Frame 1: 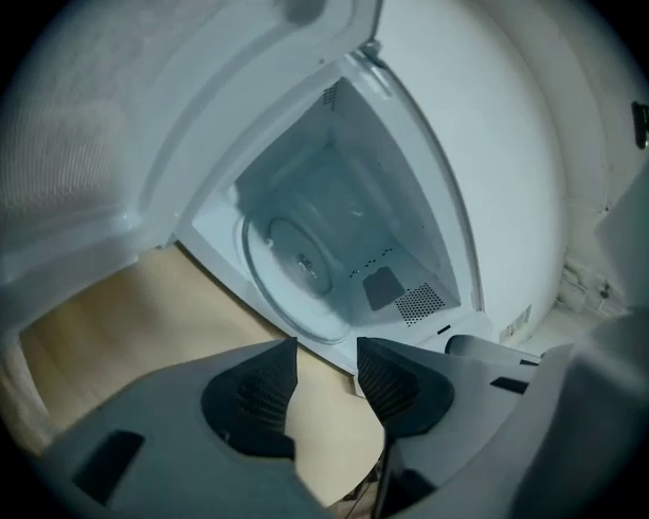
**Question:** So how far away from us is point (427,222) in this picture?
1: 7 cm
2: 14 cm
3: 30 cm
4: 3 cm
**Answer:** 2

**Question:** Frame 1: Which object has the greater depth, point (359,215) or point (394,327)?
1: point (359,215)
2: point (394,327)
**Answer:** 1

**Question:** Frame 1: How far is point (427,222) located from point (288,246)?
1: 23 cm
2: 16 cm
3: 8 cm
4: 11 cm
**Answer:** 1

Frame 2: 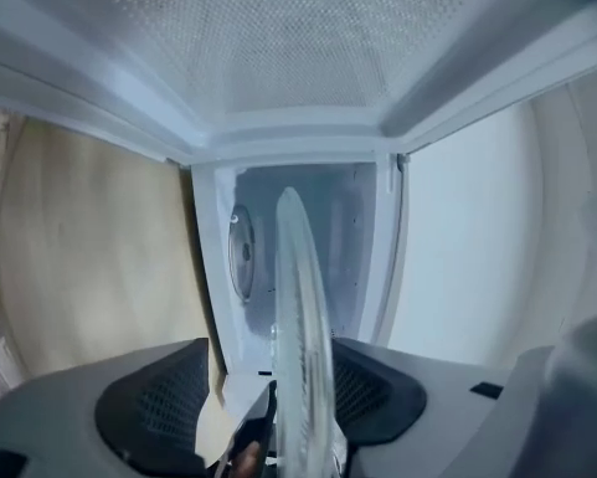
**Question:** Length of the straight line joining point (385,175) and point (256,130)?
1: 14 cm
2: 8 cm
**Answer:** 1

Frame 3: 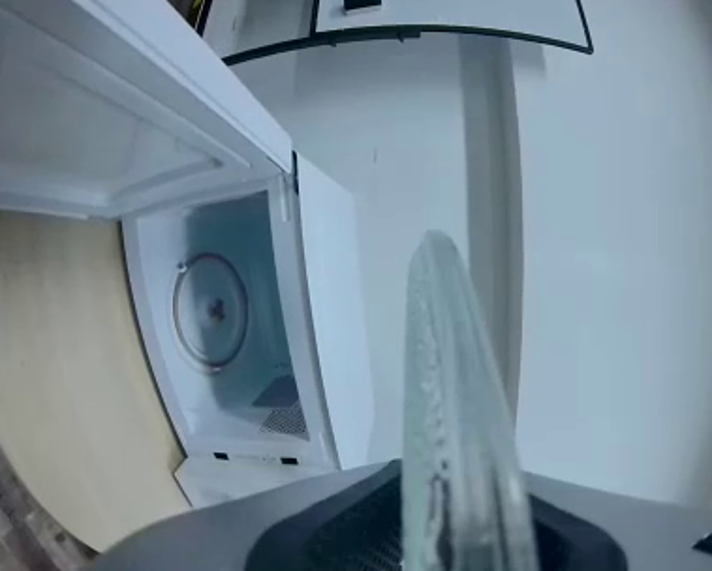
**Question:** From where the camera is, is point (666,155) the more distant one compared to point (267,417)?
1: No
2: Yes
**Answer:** 2

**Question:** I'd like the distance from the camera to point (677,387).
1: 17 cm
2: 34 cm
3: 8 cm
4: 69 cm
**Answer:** 4

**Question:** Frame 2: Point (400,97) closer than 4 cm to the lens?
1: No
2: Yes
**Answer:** 1

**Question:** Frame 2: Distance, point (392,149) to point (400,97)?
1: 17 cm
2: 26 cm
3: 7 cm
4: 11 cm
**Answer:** 3

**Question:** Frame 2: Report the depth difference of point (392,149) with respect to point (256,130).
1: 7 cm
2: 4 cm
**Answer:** 2

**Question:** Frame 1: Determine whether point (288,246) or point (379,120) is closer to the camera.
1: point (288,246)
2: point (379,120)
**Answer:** 2

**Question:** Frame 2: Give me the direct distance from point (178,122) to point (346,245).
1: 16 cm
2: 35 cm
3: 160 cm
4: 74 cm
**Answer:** 2

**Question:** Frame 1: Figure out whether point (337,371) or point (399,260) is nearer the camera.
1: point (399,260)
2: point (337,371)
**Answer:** 2

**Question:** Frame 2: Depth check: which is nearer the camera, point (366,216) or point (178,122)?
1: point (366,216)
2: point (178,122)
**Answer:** 2

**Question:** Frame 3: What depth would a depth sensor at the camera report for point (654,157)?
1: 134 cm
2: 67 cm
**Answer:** 2

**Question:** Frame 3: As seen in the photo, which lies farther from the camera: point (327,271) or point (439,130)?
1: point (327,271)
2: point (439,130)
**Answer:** 2

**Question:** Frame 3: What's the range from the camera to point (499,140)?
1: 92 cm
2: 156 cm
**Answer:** 1

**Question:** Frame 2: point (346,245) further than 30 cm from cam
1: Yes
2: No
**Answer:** 1

